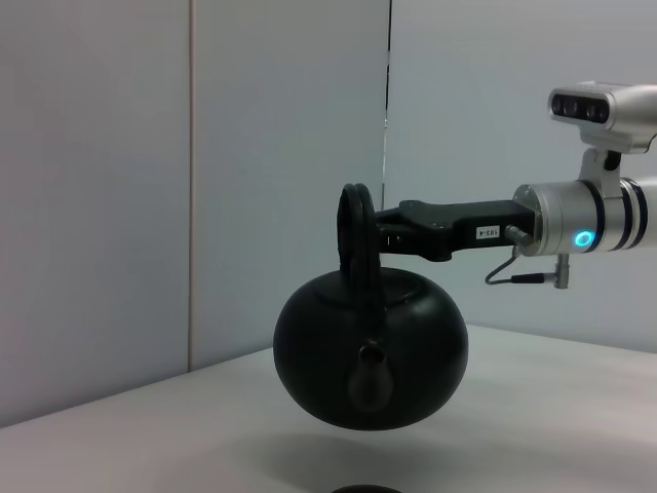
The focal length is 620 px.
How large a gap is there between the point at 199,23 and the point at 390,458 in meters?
0.454

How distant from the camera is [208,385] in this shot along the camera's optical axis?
0.613 meters

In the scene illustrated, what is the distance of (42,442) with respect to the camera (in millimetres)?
473

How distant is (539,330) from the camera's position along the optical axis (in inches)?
34.35

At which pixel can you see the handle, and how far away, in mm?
(357, 232), 384 mm

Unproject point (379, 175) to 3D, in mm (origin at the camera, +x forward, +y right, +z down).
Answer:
(960, 89, -114)

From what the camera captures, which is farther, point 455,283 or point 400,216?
point 455,283

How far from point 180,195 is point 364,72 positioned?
397mm

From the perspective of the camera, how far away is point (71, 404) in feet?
1.800

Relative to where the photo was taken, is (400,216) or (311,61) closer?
(400,216)

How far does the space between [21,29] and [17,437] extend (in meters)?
0.313

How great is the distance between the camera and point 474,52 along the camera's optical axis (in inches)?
35.09

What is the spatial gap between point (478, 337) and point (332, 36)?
0.447m

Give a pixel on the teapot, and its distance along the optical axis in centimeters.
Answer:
[370,354], 37.0 centimeters

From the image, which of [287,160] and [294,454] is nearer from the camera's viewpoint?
[294,454]

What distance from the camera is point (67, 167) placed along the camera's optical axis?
527 millimetres

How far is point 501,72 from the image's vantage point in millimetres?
872

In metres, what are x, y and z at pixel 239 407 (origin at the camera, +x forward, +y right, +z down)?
(0.554, -0.072, 0.140)

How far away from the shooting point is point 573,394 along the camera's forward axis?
609 mm
